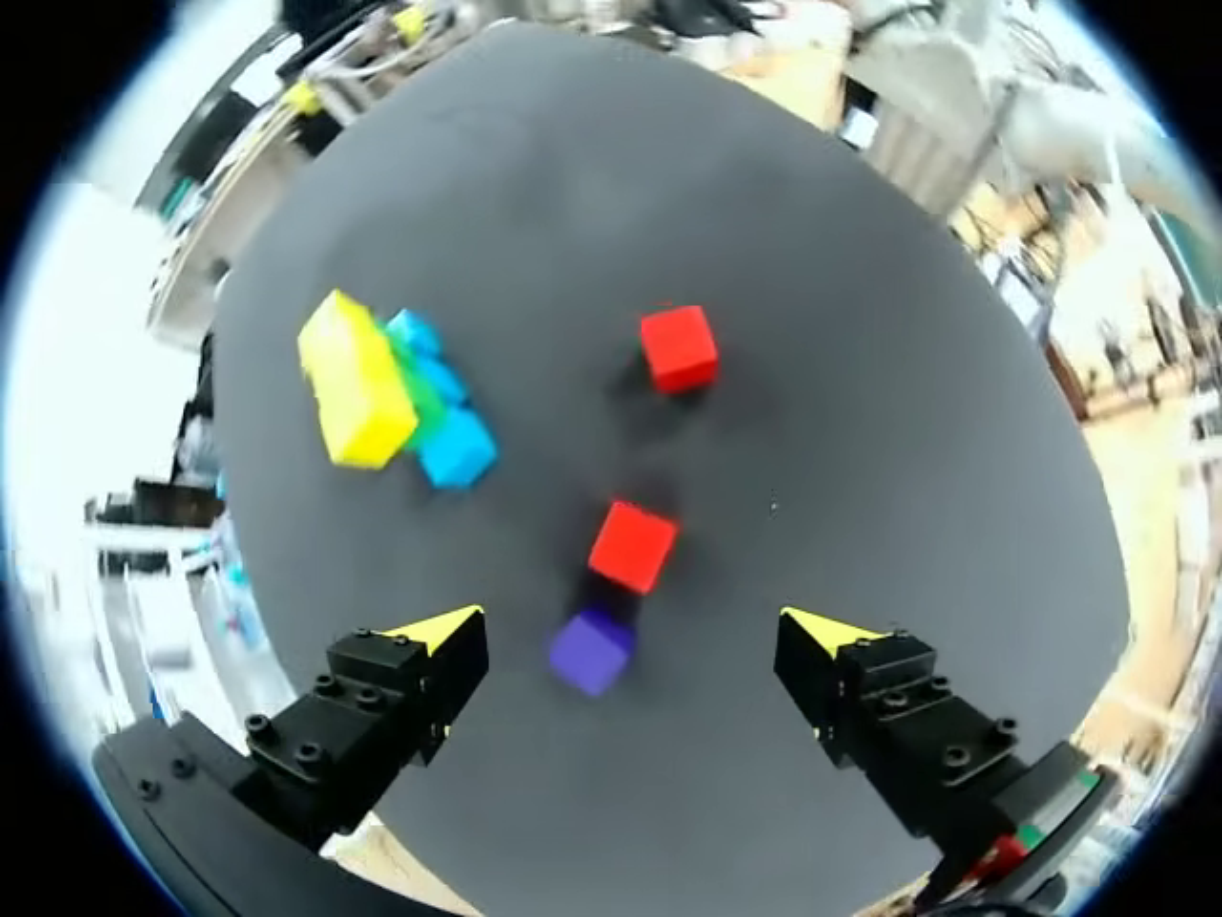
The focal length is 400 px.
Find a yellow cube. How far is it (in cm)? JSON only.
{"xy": [367, 415], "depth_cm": 13.8}
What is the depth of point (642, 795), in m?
0.184
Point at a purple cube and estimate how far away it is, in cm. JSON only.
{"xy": [592, 650], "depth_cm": 17.1}
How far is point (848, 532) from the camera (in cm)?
18.2
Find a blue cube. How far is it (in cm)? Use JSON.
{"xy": [461, 449], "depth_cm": 19.4}
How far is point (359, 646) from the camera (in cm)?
6.6
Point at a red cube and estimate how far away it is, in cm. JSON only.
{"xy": [676, 335], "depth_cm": 17.9}
